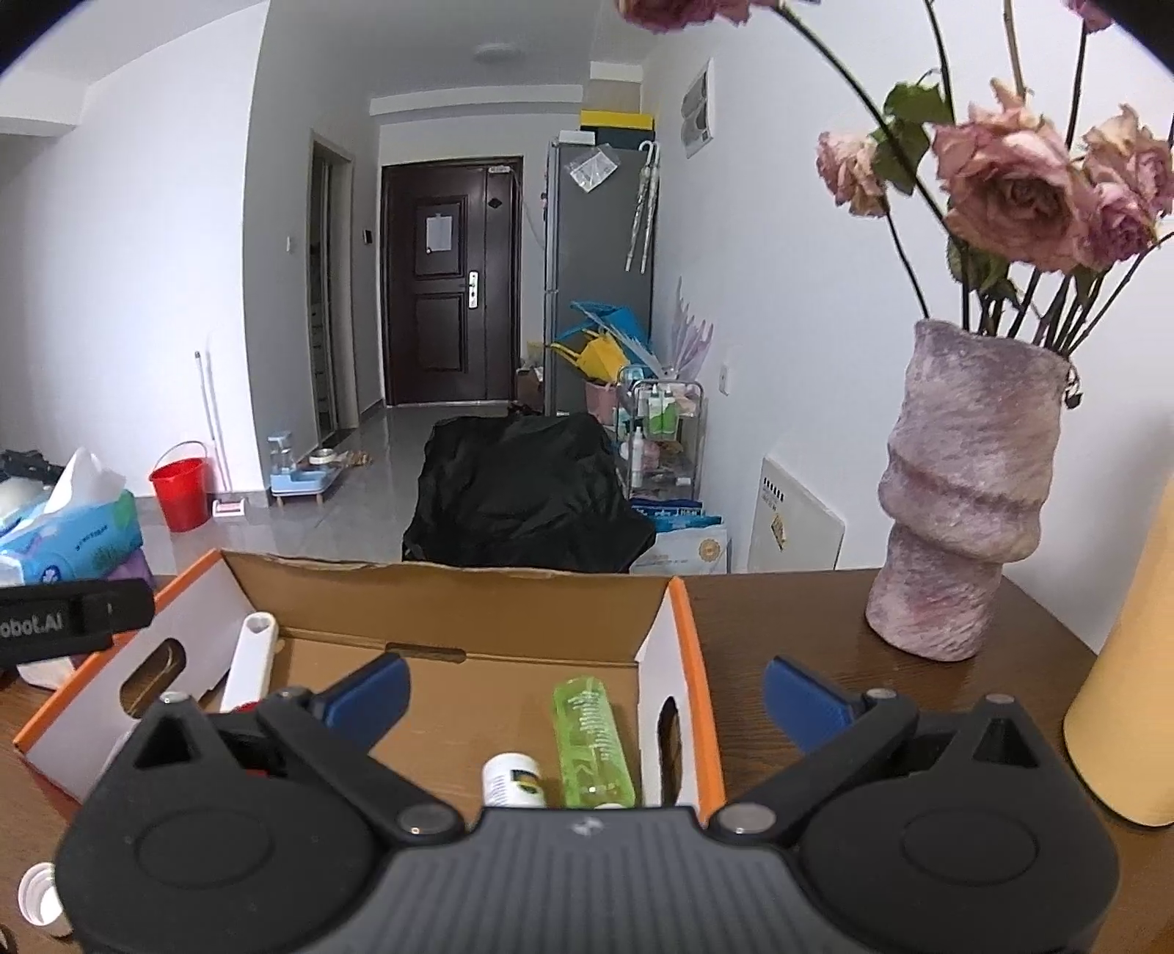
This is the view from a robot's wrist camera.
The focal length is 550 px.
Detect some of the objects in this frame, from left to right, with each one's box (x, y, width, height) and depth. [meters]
cardboard box: [15, 551, 710, 271], 0.361 m
red bucket: [149, 441, 62, 92], 2.133 m
white plastic handle: [220, 612, 59, 101], 0.296 m
white bottle cap: [482, 753, 64, 55], 0.233 m
gray refrigerator: [544, 144, 108, 271], 2.552 m
green bottle: [553, 677, 82, 132], 0.243 m
dried pink rose: [816, 132, 70, 85], 0.284 m
textured stone vase: [866, 321, 204, 340], 0.293 m

